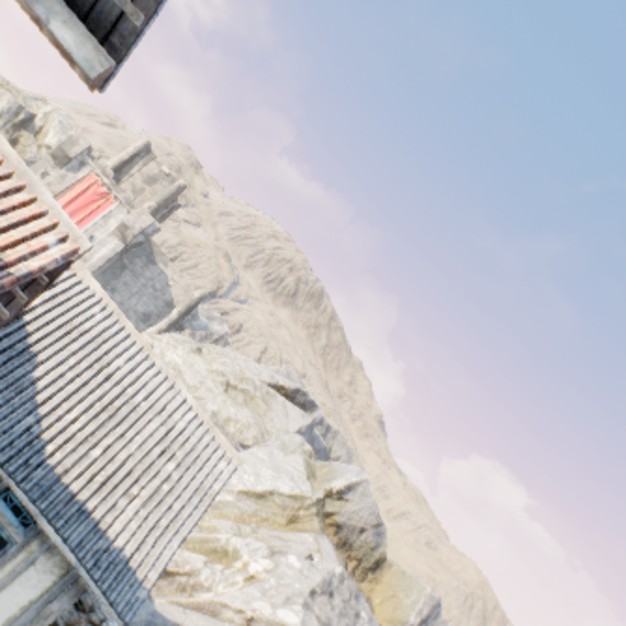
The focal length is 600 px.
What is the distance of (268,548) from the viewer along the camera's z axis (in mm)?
24452

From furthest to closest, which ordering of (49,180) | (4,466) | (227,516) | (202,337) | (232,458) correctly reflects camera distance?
(202,337) > (49,180) > (227,516) > (232,458) > (4,466)

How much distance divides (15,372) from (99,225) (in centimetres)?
3473

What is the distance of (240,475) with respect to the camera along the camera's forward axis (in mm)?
32590

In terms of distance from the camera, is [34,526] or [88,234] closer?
[34,526]

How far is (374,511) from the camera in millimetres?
34600

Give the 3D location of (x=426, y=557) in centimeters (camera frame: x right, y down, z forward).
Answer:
(1348, 3108, 8391)

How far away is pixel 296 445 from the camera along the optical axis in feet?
123

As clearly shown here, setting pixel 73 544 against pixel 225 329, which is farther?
pixel 225 329

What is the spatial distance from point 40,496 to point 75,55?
22.8ft

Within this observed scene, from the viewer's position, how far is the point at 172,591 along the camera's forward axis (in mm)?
22273

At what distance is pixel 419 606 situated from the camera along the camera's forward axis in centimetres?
3201

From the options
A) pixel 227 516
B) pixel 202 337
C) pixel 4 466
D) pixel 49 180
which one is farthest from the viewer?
pixel 202 337

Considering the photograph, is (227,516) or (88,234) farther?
(88,234)

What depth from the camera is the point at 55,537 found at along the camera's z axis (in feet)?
28.9

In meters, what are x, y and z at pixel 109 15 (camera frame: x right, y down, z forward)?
(-1.66, -2.42, 4.46)

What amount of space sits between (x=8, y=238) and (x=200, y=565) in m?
18.9

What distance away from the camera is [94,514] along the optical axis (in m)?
9.37

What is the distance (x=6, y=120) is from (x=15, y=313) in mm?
41695

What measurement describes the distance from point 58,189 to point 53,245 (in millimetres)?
38344

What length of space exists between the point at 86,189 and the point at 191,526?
119 feet

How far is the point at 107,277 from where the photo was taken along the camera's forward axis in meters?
44.3

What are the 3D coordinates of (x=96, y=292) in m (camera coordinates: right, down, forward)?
(-4.43, -0.42, 11.53)
